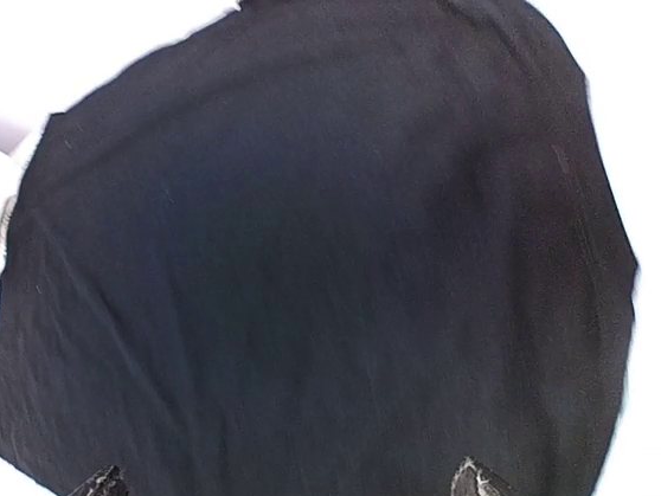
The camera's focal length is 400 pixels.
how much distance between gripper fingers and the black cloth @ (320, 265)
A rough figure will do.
~17 cm
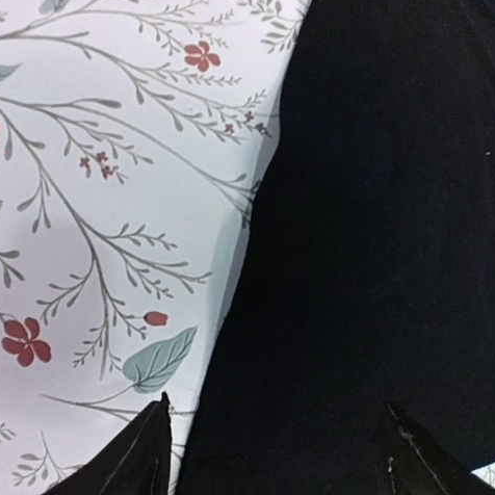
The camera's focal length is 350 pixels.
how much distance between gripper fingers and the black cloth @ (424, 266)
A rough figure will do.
~12 cm
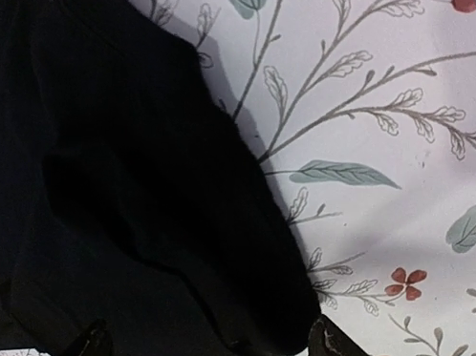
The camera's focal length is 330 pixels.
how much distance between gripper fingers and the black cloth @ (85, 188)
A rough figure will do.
~8 cm
